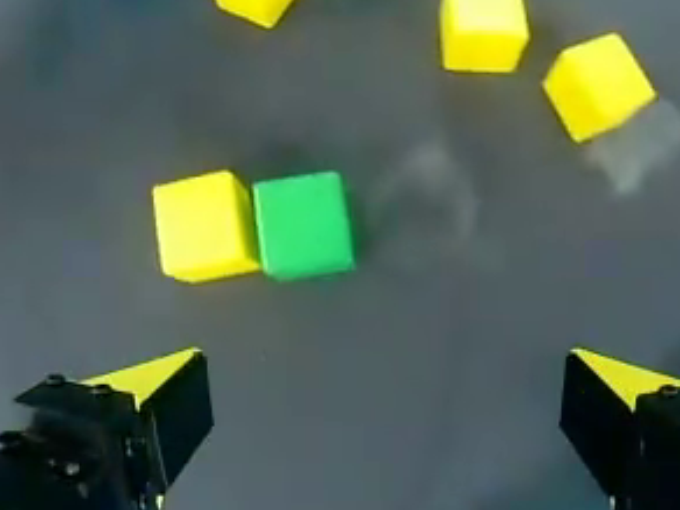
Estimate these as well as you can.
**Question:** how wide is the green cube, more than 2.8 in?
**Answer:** No

